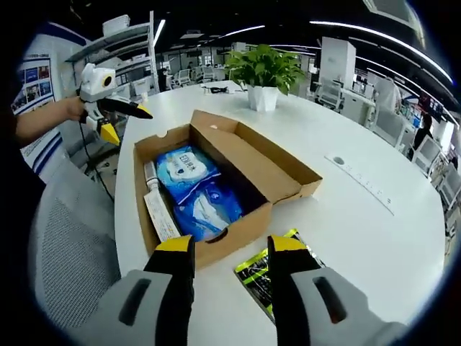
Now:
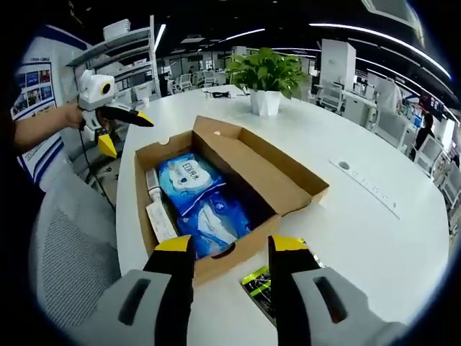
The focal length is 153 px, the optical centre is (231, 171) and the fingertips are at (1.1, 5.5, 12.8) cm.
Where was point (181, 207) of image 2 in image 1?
[178, 196]
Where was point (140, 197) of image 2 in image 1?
[138, 187]
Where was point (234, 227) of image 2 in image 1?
[228, 215]
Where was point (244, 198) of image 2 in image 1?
[238, 187]
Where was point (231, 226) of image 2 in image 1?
[225, 215]
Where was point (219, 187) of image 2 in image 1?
[214, 177]
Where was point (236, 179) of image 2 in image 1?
[230, 169]
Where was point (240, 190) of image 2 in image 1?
[234, 180]
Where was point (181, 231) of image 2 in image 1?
[178, 219]
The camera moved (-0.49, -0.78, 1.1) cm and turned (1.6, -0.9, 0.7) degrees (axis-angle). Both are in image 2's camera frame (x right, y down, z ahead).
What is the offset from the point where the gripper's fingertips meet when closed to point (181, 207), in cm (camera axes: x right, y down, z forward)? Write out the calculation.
Match in image 1: (178, 196)
Lens distortion: small
With the camera's turn undone = (178, 196) rotated by (-1.6, 0.9, -0.7) degrees = (181, 201)
Parallax in y = 201 - 207 = -6 px, too small to triangulate
Depth ≈ 23.3 cm
Right of the camera ≈ -8.0 cm
Down from the camera ≈ 5.9 cm
Offset = (right, down, depth) - fingertips = (-8.0, 5.9, 23.3) - (1.1, 5.5, 12.8) = (-9.1, 0.4, 10.5) cm
Would the fingertips close on that exact spot? no
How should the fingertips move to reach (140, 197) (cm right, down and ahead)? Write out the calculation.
Match in image 1: (138, 187)
Lens distortion: too large to triangulate
Depth ≈ 21.6 cm
Right of the camera ≈ -14.9 cm
Down from the camera ≈ 4.3 cm
Offset = (right, down, depth) - fingertips = (-14.9, 4.3, 21.6) - (1.1, 5.5, 12.8) = (-16.0, -1.2, 8.8) cm
Would the fingertips close on that exact spot? no
